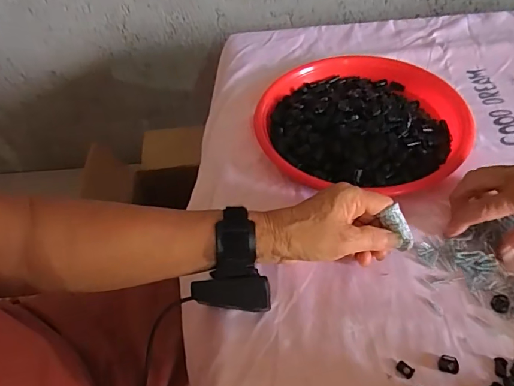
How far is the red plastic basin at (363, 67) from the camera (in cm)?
53.7
